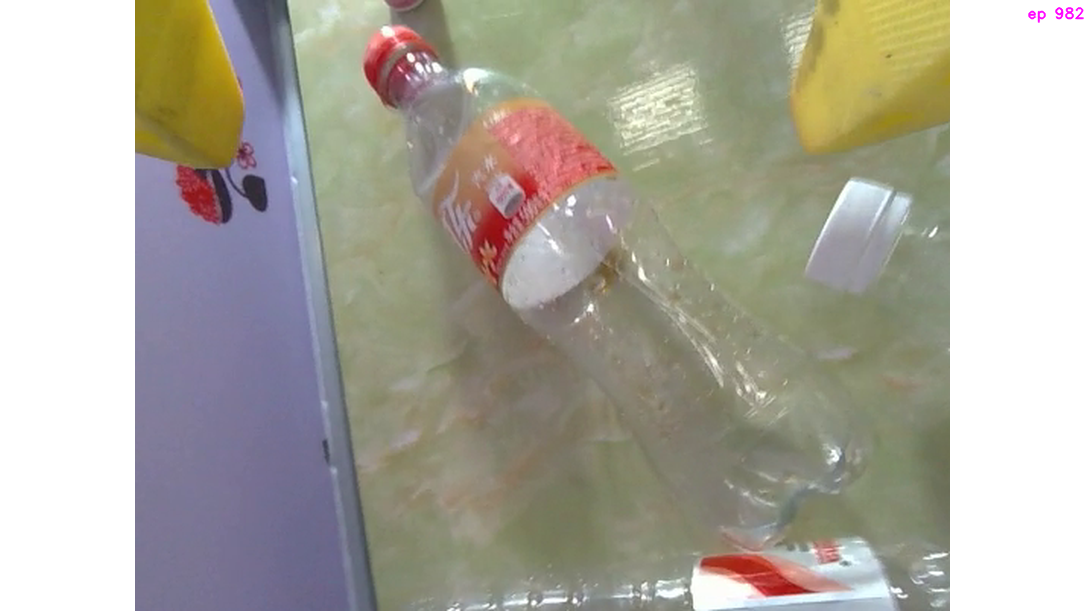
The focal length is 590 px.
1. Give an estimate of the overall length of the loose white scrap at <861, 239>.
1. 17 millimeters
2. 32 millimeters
2
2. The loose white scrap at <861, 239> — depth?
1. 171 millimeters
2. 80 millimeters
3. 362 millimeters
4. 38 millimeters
1
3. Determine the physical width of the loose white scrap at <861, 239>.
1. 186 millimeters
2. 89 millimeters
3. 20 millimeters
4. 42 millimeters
3
